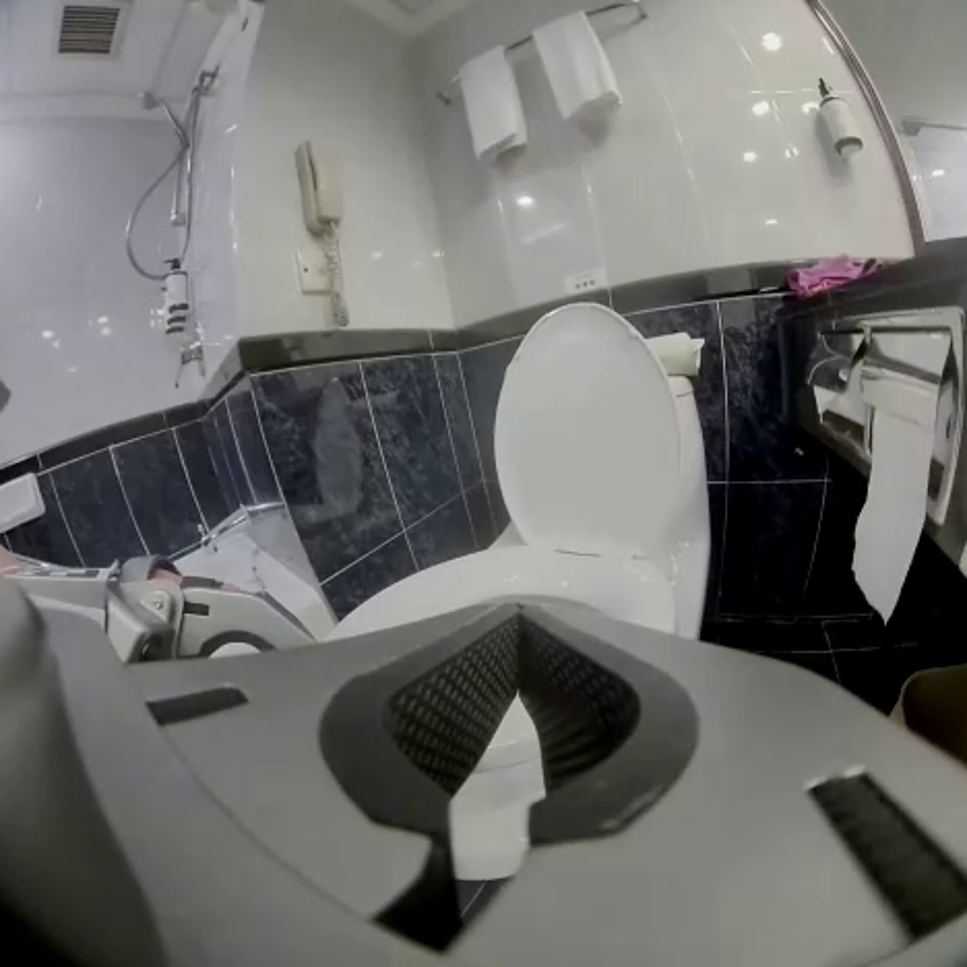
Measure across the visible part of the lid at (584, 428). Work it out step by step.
Real span ≈ 32.7 cm
Endpoints: (496, 428), (676, 428)
Span in the image = 676 - 496 = 180 px
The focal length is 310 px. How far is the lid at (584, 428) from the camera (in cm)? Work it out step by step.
Depth = focal length × real span / span in the image = 310 × 32.7 / 180 = 56.3 cm
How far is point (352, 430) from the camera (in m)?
0.596
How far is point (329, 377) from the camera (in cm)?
54.9
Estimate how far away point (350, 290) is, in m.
0.580
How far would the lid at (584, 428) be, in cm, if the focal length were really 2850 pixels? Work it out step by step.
Depth = focal length × real span / span in the image = 2850 × 32.7 / 180 = 517.8 cm
